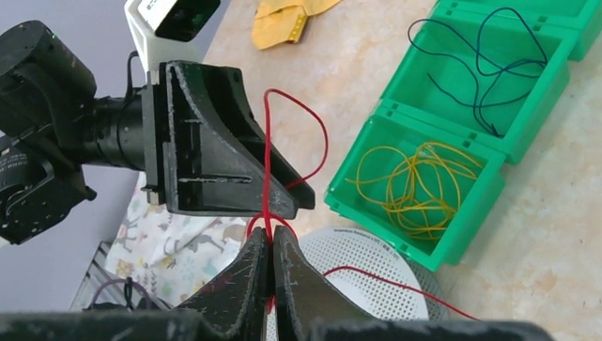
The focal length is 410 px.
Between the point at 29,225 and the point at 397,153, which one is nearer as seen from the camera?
the point at 29,225

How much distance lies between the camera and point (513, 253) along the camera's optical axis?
401mm

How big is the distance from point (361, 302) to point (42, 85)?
32.8cm

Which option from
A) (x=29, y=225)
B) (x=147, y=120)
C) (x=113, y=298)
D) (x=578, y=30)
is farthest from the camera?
(x=113, y=298)

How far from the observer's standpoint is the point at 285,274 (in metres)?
0.095

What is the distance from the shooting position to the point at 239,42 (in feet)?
2.499

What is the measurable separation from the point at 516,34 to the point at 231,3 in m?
0.586

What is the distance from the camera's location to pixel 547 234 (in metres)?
0.390

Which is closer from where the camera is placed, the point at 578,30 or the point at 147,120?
the point at 147,120

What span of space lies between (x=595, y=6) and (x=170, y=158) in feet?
1.218

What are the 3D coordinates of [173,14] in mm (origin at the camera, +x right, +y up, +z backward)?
(-83, 101, -259)

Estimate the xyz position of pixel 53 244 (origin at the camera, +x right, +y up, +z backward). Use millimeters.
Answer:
(-483, -144, -762)

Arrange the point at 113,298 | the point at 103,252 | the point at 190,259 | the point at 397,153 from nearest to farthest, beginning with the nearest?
the point at 397,153, the point at 190,259, the point at 113,298, the point at 103,252

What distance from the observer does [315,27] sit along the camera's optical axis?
0.658 m

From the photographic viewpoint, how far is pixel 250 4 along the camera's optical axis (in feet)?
2.562

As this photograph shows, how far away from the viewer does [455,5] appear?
1.425 feet

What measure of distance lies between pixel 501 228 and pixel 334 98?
28.3 cm

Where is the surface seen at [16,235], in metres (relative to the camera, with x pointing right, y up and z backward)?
(-0.227, -0.052, -0.310)

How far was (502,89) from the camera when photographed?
451 mm

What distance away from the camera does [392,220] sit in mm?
471

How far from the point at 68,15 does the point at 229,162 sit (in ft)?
1.962

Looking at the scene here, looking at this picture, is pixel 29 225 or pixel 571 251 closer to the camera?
pixel 29 225

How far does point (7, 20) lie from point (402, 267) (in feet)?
2.241
